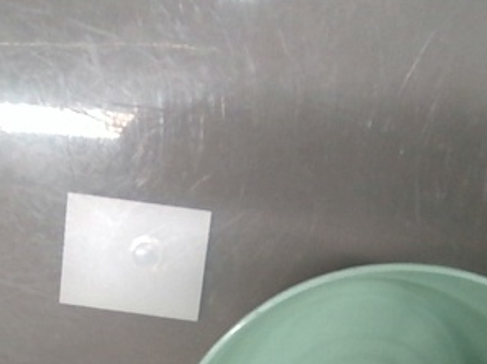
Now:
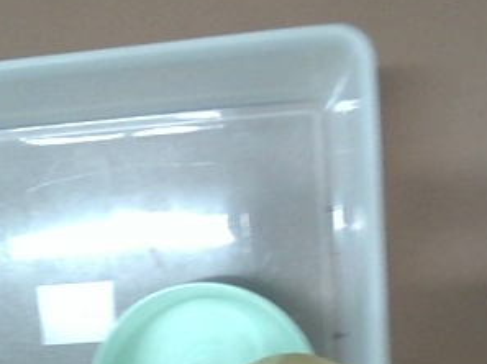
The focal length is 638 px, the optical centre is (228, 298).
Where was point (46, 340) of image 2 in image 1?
[68, 295]
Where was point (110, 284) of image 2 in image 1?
[207, 218]
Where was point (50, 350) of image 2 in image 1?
[70, 314]
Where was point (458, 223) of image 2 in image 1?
out of view
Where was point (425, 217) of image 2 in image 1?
out of view
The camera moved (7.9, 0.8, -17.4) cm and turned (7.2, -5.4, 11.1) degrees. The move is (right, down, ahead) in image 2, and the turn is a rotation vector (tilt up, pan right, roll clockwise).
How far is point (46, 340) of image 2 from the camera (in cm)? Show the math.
Match in image 1: (68, 295)
Lens distortion: small
With the camera's turn undone = (68, 295) rotated by (-7.2, 5.4, -11.1) degrees = (139, 399)
Parallax in x = 139 - 46 = 93 px
Pixels from centre = 139 - 228 = -89 px
Depth = (focal length * move right - pixels from centre * move ahead) / parallax = (638 * 7.9 - (-89) * (-17.4)) / 93 = (5040.2 - 1548.6) / 93 = 3491.6 / 93 = 37.5 cm
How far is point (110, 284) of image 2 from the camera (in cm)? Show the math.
Match in image 1: (207, 218)
Lens distortion: small
With the camera's turn undone = (207, 218) rotated by (-7.2, 5.4, -11.1) degrees = (260, 298)
Parallax in x = 260 - 110 = 150 px
Pixels from centre = 260 - 228 = 32 px
Depth = (focal length * move right - pixels from centre * move ahead) / parallax = (638 * 7.9 - 32 * (-17.4)) / 150 = (5040.2 - (-556.8)) / 150 = 5597 / 150 = 37.3 cm
